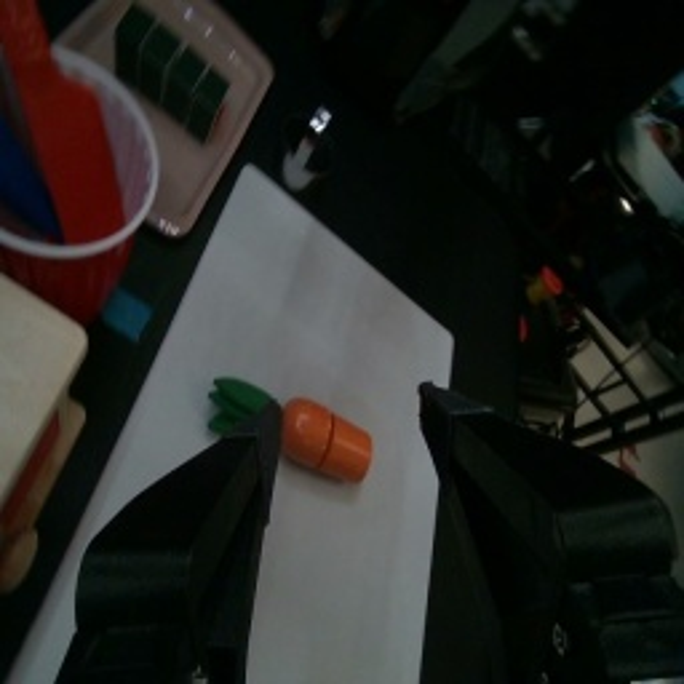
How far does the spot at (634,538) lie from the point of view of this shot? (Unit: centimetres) 7.2 centimetres
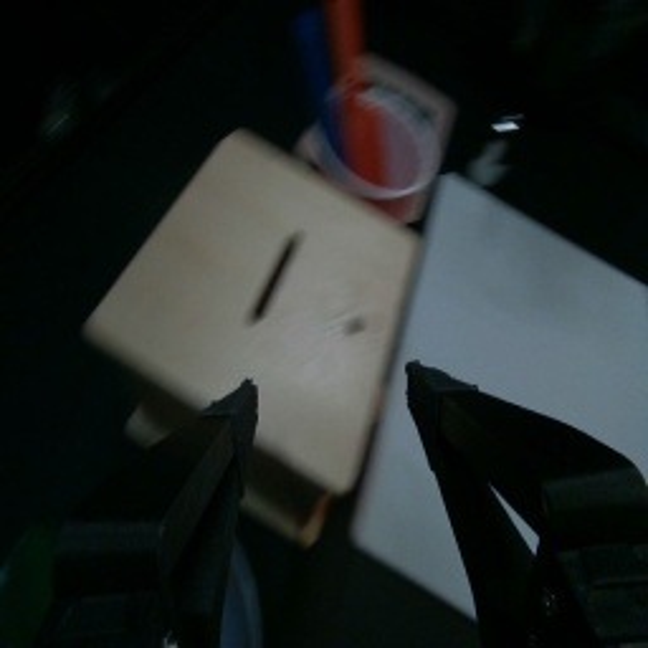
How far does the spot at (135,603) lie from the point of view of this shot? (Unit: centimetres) 6.9 centimetres
